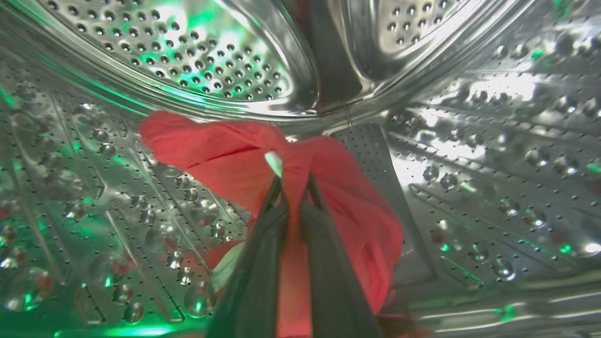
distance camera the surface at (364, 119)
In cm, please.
34 centimetres
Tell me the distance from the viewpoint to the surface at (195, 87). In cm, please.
32 centimetres
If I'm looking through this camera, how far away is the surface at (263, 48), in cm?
29 centimetres
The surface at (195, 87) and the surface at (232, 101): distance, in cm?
5 centimetres
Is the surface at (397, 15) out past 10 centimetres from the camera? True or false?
True
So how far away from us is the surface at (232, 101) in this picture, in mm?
346 millimetres
